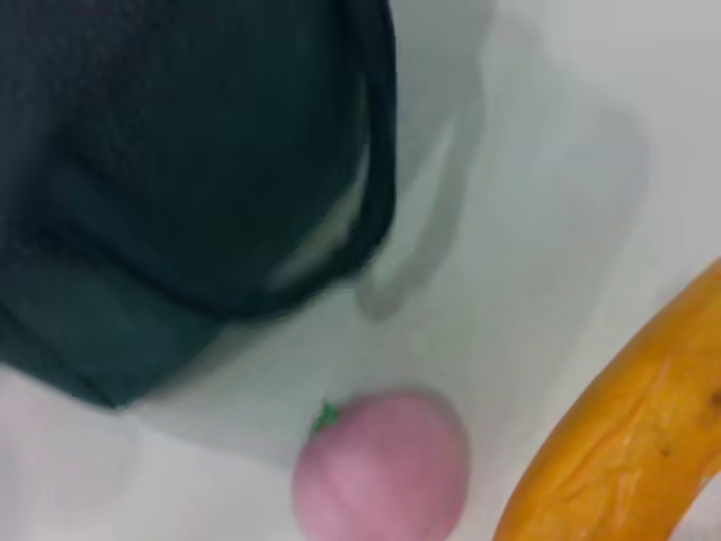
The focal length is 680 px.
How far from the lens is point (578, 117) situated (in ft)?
1.10

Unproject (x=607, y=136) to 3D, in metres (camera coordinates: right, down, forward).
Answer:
(0.115, -0.065, 0.329)

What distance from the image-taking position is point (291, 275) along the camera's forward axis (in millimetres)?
319

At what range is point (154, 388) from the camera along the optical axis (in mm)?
328

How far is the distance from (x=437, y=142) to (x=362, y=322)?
0.333 ft

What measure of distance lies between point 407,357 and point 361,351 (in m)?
0.02

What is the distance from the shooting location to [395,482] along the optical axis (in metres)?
0.26

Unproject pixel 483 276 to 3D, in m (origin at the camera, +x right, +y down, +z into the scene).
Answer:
(0.055, 0.002, 0.321)

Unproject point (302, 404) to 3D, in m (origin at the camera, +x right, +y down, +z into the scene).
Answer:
(-0.031, 0.062, 0.321)

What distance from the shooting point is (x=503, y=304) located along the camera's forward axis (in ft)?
1.03

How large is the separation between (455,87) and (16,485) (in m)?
0.30

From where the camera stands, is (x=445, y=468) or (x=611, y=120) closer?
(x=445, y=468)

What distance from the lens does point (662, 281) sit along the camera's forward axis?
0.30 metres

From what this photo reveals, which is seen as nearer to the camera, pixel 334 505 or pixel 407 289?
pixel 334 505

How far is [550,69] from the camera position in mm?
348

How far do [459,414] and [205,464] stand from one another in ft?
0.40

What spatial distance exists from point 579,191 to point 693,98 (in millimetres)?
69

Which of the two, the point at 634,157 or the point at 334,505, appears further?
the point at 634,157

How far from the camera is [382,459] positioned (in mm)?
257

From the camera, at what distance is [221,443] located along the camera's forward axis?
1.066 ft

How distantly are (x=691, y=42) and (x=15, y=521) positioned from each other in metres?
0.40
